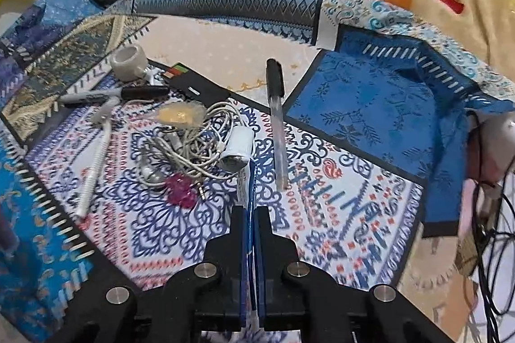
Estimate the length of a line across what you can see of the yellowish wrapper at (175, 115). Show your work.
Real span ≈ 3.4 cm
Endpoints: (156, 115), (205, 115)
Span in the image = 205 − 156 = 49 px
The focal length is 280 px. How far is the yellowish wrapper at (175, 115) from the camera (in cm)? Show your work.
Depth = focal length × real span / span in the image = 280 × 3.4 / 49 = 19.4 cm
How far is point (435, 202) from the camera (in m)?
0.177
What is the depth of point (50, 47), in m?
0.344
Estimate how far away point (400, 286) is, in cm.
14.0
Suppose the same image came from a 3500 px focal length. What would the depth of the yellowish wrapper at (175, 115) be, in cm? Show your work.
Depth = focal length × real span / span in the image = 3500 × 3.4 / 49 = 242.9 cm
